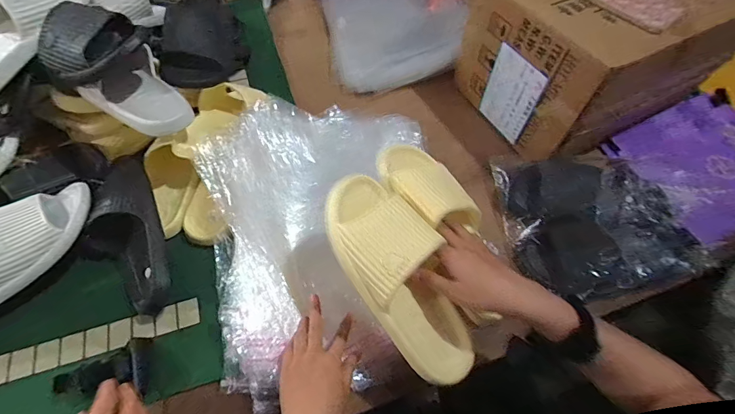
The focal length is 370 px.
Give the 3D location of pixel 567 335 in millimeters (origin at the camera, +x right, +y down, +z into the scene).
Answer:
(204, 131, 382)

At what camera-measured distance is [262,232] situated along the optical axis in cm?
54.2

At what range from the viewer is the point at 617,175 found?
60.8 centimetres

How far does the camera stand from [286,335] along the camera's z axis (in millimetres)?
492

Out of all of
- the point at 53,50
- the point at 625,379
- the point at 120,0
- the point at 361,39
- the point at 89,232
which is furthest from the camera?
the point at 361,39

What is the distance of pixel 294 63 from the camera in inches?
32.94

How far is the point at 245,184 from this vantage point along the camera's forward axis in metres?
0.557

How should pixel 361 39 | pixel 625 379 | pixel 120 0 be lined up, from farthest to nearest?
pixel 361 39 > pixel 120 0 > pixel 625 379

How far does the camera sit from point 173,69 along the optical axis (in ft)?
1.935

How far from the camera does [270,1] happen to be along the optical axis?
0.889m

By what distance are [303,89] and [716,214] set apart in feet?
2.518

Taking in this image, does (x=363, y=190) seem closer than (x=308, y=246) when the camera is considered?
Yes

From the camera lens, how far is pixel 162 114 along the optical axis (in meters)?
0.543

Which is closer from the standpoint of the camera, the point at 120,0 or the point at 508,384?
the point at 508,384

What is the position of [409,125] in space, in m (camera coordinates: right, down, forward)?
(0.077, -0.151, 0.694)

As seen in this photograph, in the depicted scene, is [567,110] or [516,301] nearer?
[516,301]

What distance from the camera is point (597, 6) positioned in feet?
1.883

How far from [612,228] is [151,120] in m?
0.700

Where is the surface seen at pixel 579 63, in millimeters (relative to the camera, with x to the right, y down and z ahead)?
(298, -202, 527)

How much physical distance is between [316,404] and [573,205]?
18.66 inches

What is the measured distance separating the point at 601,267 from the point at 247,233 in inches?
20.38

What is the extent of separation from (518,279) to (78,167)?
0.672 metres

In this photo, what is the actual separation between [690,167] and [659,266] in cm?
19.4
